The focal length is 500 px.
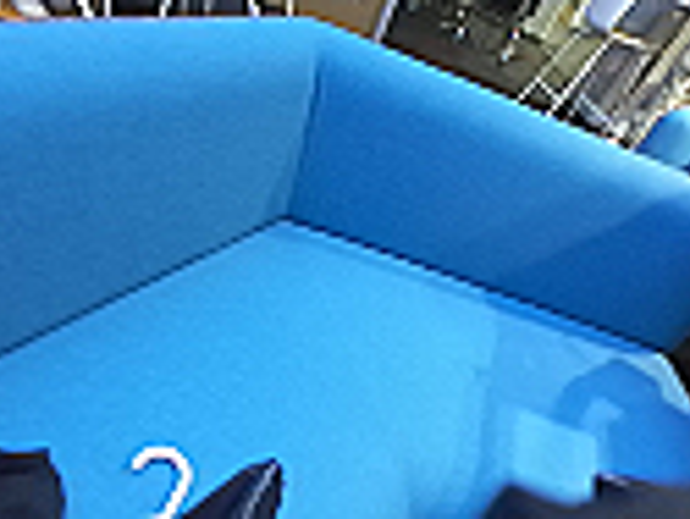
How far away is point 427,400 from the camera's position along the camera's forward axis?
719mm

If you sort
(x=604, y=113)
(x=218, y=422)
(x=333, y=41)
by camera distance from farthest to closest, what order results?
1. (x=604, y=113)
2. (x=333, y=41)
3. (x=218, y=422)

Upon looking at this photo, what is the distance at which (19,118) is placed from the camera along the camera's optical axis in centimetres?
47.2

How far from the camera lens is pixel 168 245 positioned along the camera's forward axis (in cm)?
72.4

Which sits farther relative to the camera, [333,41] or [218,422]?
[333,41]

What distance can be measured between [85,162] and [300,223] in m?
0.459

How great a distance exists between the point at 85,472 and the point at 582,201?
2.868 ft

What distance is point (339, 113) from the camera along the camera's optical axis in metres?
0.851

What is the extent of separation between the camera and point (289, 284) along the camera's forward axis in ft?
2.673

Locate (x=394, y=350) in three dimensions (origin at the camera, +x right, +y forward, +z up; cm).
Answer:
(7.8, 77.6, -14.3)

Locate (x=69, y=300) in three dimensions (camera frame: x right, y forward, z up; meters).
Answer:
(-0.347, 0.618, -0.052)

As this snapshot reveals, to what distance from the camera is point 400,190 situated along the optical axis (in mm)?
911

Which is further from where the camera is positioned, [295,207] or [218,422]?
[295,207]

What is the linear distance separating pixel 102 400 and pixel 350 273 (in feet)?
1.511

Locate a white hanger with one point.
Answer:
[184,472]

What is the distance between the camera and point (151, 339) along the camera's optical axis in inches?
25.40

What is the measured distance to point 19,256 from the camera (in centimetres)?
53.4

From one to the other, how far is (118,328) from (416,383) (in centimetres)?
42.5
